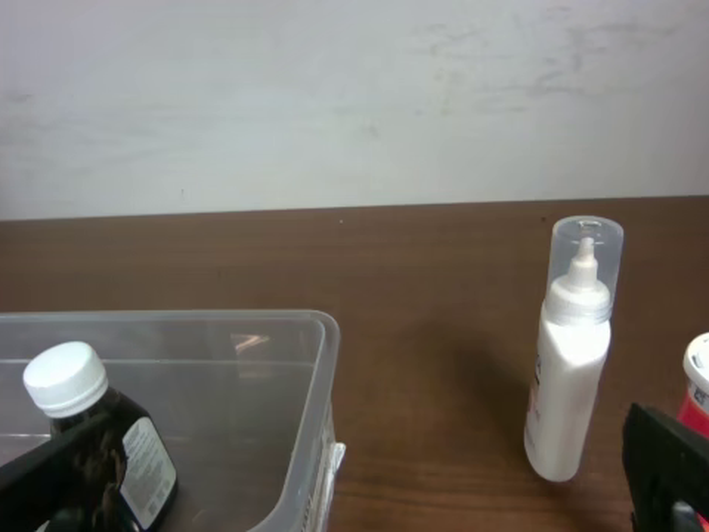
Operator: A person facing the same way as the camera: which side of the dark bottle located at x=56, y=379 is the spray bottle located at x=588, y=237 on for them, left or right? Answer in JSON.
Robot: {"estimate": "right"}
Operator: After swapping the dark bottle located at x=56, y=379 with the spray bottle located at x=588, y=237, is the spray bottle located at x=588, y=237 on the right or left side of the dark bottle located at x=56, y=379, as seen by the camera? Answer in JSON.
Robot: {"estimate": "left"}
